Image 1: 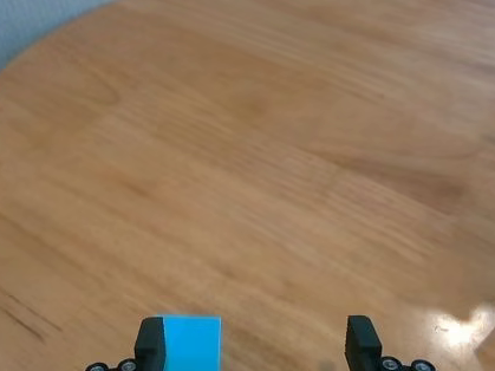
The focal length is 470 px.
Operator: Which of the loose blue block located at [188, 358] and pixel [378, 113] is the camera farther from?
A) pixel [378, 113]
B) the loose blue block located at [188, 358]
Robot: A
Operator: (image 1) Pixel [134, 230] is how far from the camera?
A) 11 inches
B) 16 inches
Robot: A
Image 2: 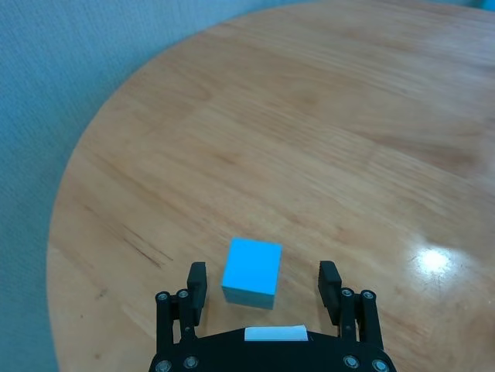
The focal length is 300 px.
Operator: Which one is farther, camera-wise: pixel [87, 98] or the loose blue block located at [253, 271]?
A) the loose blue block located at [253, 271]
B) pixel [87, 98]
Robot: B
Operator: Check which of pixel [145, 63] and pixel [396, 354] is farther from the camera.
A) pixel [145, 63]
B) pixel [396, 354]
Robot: A
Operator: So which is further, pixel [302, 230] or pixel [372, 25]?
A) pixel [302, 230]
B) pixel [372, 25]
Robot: B
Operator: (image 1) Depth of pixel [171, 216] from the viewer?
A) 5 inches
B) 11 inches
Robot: B
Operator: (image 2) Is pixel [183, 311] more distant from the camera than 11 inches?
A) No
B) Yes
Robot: A
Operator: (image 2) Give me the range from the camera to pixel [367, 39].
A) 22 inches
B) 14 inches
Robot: B
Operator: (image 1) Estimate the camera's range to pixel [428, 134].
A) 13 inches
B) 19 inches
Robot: A
